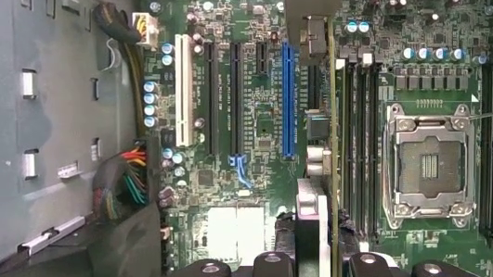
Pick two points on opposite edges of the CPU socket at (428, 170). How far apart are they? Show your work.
Physical span ≈ 8.3 cm
Endpoints: (428, 116), (428, 217)
Apparent span = 217 − 116 = 101 px
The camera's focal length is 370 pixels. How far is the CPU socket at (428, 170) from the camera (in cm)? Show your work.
Depth = focal length × physical span ÷ apparent span = 370 × 8.3 ÷ 101 = 30.4 cm
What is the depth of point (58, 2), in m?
0.19
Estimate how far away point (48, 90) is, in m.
0.19
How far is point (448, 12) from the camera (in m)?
0.30
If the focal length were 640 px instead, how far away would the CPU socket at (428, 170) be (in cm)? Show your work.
Depth = focal length × physical span ÷ apparent span = 640 × 8.3 ÷ 101 = 52.6 cm
